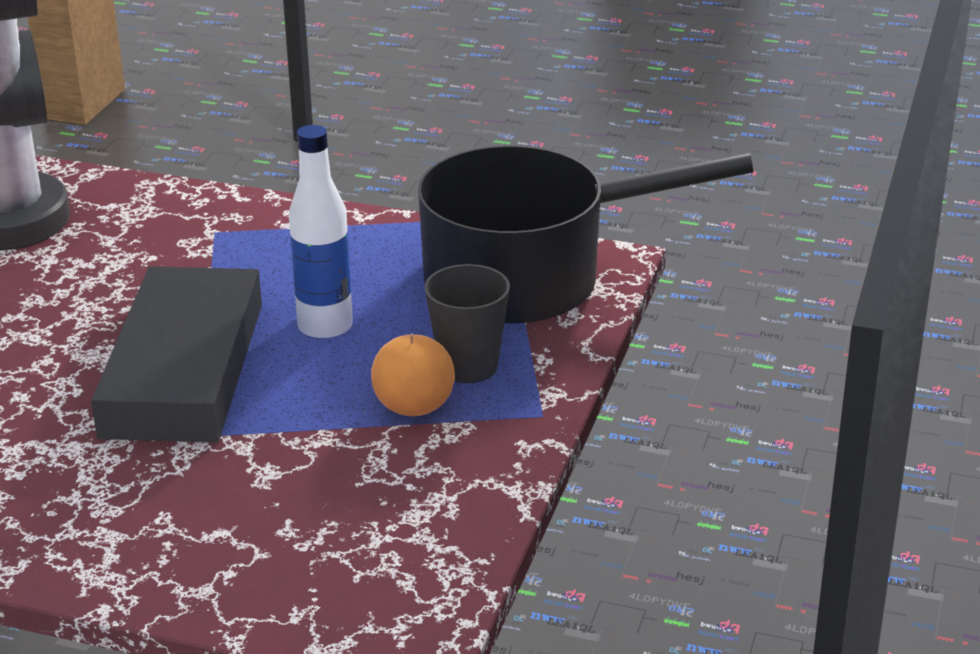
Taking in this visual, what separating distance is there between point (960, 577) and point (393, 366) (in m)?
1.286

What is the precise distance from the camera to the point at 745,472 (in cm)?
294.5

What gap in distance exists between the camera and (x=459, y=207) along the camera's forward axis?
2083 millimetres

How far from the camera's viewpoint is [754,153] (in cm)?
388.7

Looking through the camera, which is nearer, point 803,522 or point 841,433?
point 841,433

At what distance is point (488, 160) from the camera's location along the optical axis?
2.069 m

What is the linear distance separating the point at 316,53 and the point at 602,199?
2474mm

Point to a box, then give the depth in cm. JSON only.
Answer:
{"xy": [178, 355], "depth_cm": 183.0}

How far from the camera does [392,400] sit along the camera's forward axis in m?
1.785

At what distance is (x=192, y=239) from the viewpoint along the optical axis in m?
2.124

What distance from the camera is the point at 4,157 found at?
2.074 m

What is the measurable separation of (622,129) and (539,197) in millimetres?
1933

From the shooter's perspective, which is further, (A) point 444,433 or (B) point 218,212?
(B) point 218,212

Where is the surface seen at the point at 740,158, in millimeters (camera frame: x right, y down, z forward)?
(273, -184, 1974)

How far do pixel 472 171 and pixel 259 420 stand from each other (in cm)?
42.8

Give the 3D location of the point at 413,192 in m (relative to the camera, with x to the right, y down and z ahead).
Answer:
(-0.159, -0.278, 3.753)

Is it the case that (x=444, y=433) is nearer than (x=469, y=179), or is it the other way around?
(x=444, y=433)

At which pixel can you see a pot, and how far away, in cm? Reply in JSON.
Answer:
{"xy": [529, 202], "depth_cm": 209.7}

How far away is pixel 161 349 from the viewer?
6.035 feet
